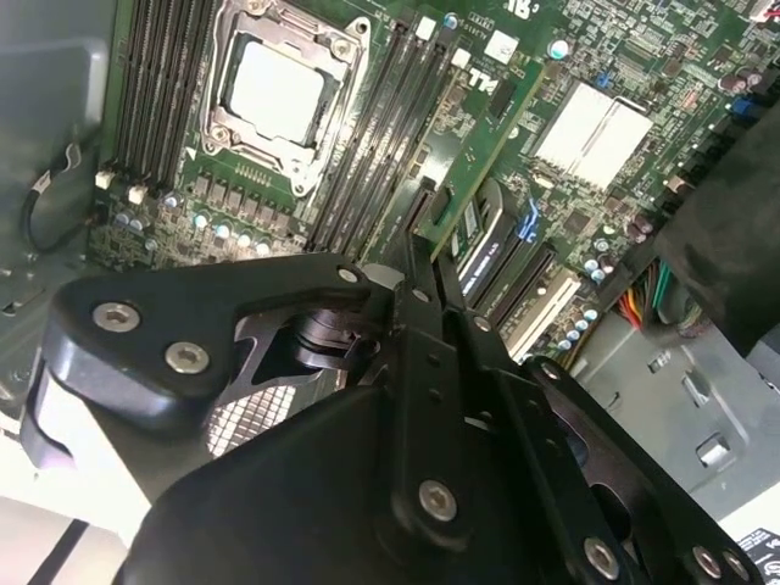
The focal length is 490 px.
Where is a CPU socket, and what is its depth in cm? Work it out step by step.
Location: (288, 72)
Endpoints: (207, 82), (350, 110)
Apparent size = √((350 − 207)² + (110 − 82)²) = 146 px
Physical size ≈ 7.8 cm
Depth = focal length × physical size / apparent size = 490 × 7.8 / 146 = 26.2 cm
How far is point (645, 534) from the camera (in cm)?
9.0
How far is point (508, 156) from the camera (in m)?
0.265
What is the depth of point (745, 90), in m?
0.235
